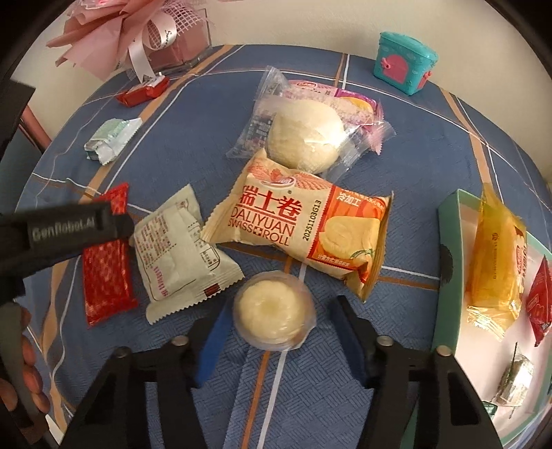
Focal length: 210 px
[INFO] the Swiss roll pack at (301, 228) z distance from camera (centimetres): 10.3
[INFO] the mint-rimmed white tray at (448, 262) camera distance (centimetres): 11.3
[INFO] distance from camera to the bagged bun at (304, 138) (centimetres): 11.6
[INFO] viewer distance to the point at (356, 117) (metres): 0.137
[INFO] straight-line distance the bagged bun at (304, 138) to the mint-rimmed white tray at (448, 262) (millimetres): 128
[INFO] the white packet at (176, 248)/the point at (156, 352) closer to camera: point at (156, 352)
